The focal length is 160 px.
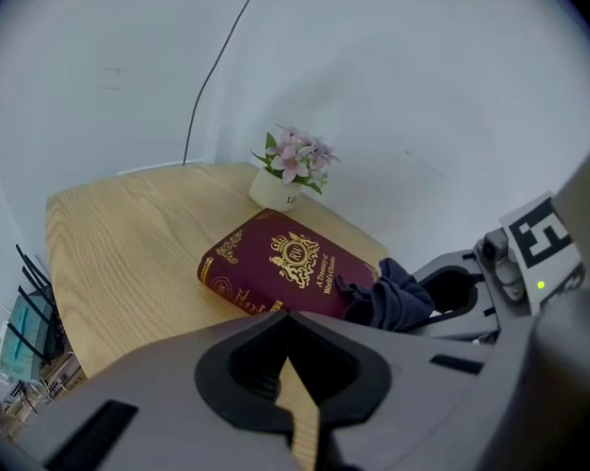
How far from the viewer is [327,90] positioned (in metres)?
0.381

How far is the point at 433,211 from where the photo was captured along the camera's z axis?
404 millimetres

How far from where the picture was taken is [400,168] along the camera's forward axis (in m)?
0.402

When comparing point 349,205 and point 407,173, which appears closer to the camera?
point 407,173

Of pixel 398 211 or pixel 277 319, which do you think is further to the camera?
pixel 398 211

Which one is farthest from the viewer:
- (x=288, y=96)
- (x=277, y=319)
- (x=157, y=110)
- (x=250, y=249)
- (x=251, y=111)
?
(x=251, y=111)

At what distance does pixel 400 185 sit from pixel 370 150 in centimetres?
13.6

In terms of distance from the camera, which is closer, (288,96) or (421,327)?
(421,327)

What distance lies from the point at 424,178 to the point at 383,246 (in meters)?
0.247

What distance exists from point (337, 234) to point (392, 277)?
26.2 cm

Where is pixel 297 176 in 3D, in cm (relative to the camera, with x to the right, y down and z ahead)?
(0.5, -11.9, 31.2)

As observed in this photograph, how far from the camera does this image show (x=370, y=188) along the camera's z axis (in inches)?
18.17

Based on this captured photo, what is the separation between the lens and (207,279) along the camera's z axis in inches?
5.84

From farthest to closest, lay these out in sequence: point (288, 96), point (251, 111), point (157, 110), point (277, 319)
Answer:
point (251, 111) > point (288, 96) > point (157, 110) > point (277, 319)

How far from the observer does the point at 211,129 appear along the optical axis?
1.584 ft

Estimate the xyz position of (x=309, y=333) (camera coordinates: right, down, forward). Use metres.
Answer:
(0.009, 0.055, 0.083)

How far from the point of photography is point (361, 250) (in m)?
0.403

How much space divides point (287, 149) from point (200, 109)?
0.446 metres

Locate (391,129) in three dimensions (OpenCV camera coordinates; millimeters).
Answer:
(273, -296, 368)

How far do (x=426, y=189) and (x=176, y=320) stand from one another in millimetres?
606

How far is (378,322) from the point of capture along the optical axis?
10.7 centimetres

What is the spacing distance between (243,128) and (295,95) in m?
0.232

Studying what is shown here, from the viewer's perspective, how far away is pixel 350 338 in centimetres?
6.6
